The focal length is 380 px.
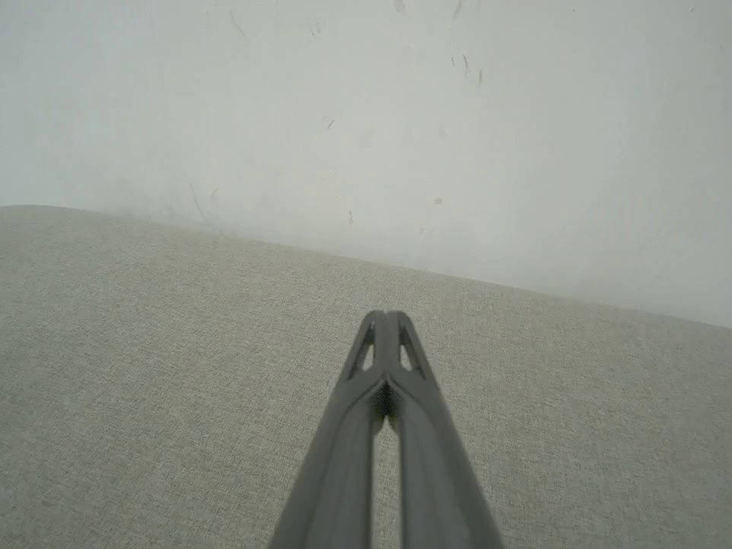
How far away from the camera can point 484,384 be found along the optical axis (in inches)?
11.26

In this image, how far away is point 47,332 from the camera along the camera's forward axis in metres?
0.310

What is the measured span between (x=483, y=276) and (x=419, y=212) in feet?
0.449

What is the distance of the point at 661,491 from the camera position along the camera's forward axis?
0.721 ft

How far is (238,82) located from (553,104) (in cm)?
39.6

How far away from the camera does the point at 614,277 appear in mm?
502

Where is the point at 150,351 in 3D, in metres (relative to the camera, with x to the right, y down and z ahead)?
(-0.165, 0.059, 0.296)

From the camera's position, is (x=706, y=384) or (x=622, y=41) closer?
(x=706, y=384)

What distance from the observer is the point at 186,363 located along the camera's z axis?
288 mm

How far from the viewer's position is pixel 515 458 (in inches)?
9.24

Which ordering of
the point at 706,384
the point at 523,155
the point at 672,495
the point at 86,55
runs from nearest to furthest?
the point at 672,495 < the point at 706,384 < the point at 523,155 < the point at 86,55

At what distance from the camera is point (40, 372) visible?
0.275 meters

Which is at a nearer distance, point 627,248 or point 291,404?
point 291,404

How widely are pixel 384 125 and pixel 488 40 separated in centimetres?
15.0

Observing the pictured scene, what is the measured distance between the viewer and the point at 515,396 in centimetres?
27.9

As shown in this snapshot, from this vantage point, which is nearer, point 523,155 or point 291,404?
point 291,404

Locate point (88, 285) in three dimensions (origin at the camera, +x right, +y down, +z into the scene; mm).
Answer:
(-264, 11, 368)

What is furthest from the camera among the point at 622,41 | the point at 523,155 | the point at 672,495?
the point at 523,155

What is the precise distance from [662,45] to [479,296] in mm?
313

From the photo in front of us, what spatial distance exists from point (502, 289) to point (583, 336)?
0.099 meters

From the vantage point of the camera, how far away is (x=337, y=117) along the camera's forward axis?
1.615 ft

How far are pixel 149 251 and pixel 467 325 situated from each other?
357 mm

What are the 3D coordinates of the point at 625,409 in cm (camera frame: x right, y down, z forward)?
(19.7, 10.3, 27.4)
